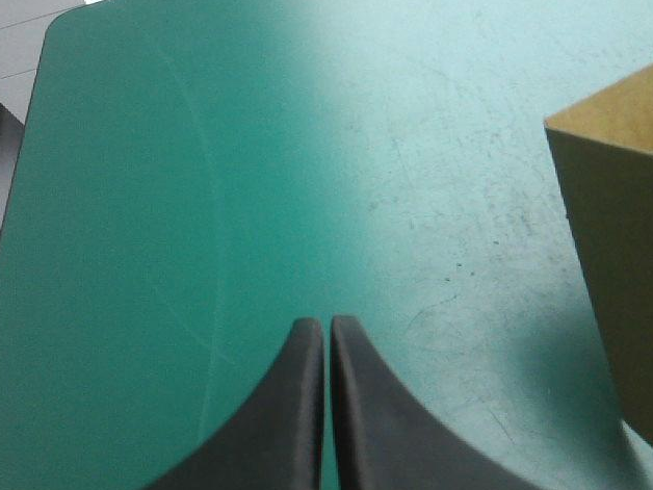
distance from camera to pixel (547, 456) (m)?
0.285 m

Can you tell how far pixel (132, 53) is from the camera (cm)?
51.9 cm

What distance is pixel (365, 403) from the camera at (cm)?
8.2 cm

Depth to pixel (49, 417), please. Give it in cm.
34.9 cm

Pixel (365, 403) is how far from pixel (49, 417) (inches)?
13.4 in

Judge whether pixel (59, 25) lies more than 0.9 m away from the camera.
No

